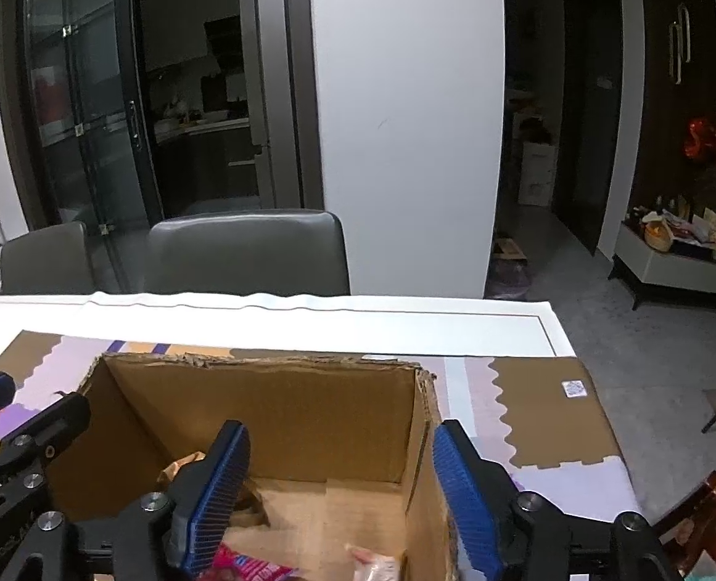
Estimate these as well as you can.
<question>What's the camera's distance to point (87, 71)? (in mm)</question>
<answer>Somewhere near 1109 mm.</answer>
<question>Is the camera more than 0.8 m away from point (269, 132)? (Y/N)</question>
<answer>Y</answer>
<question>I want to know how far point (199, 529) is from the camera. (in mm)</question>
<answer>Roughly 67 mm from the viewpoint.</answer>
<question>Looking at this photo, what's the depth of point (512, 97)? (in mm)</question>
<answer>I'd say 3111 mm.</answer>
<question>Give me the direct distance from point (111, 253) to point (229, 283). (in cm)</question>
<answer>approx 137.8 cm</answer>
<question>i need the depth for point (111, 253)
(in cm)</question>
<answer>That's 156.6 cm.</answer>
